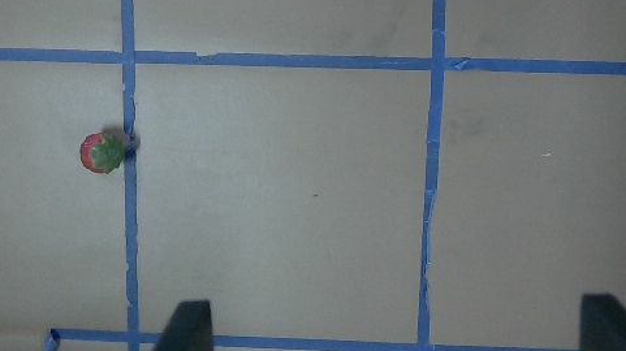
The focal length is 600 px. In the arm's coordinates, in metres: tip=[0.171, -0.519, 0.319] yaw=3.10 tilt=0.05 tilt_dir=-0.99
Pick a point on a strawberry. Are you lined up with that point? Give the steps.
Strawberry: pixel (103, 150)
Spot straight below the gripper: (378, 141)
Offset right in the picture ~ -0.208 m
Offset up in the picture ~ 0.001 m
Picture right, in the arm's axes = (cos(yaw), sin(yaw)) = (cos(3.10), sin(3.10)) = (-0.999, 0.042)
Picture up, in the arm's axes = (-sin(yaw), cos(yaw)) = (-0.042, -0.999)
Move = offset right * picture right + offset up * picture up = -0.208 * (-0.999, 0.042) + 0.001 * (-0.042, -0.999) = (0.208, -0.010) m
Goal = tip + move = (0.171, -0.519) + (0.208, -0.010) = (0.379, -0.529) m
Length of the move = sqrt(0.208**2 + (-0.010)**2) = 0.208 m
Lined up (within 0.02 m)? 0.208 >= 0.02, so no
